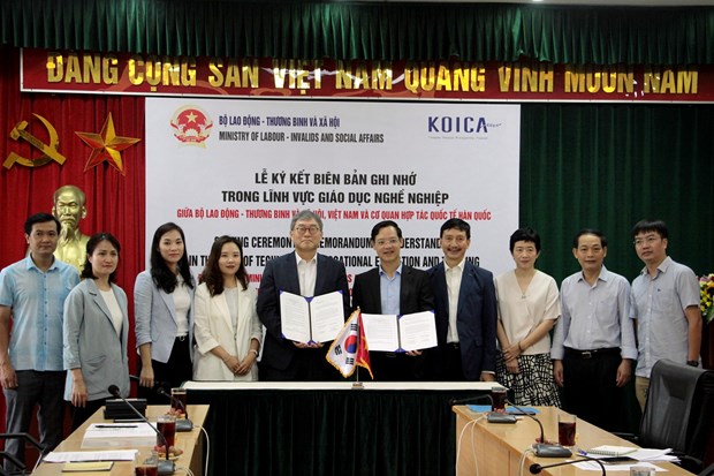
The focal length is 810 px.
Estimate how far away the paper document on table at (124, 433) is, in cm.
298.2
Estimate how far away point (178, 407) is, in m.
3.17
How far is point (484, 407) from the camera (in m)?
3.41
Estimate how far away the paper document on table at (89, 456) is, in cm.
272.3
